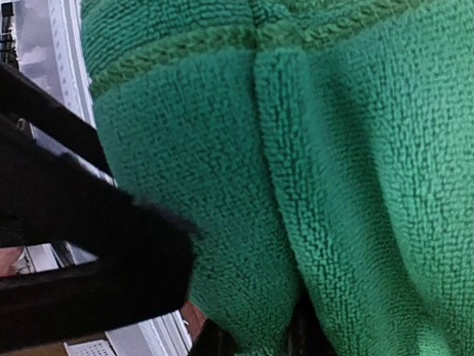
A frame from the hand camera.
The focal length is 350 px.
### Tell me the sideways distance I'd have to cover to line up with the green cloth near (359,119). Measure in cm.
1.7cm to the right

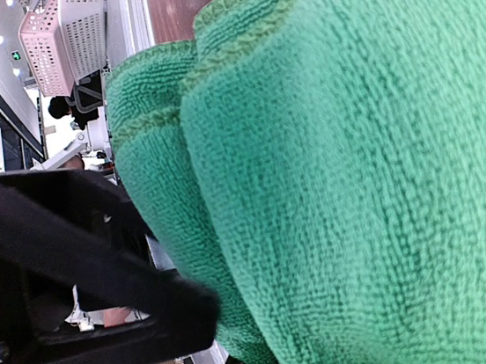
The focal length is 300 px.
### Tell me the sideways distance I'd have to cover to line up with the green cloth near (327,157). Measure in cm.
1.2cm to the right

